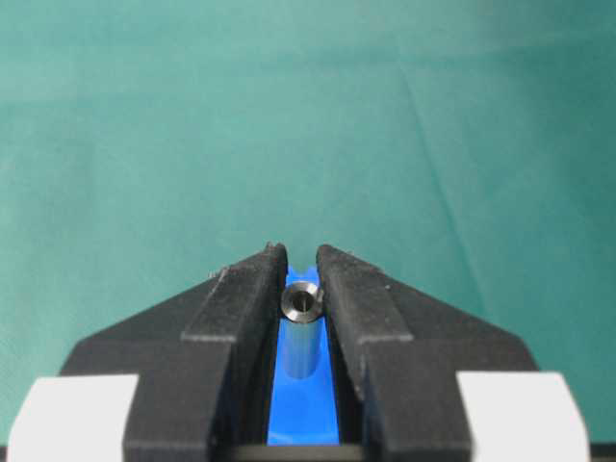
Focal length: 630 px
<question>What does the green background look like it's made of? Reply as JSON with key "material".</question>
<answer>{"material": "fabric"}</answer>
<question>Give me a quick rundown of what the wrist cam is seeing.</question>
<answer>Two dark gripper fingers with pale pads at their outer ends reach in from the bottom of the frame. Between their tips is a small blue object with a white rounded end, with more blue behind it. The background is a mostly bare green surface.</answer>
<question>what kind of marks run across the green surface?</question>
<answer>faint fold creases</answer>
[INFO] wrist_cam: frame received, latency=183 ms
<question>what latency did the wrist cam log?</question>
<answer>The wrist cam logged a latency of 183 ms.</answer>
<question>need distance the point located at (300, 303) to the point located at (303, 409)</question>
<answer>approx 76 mm</answer>
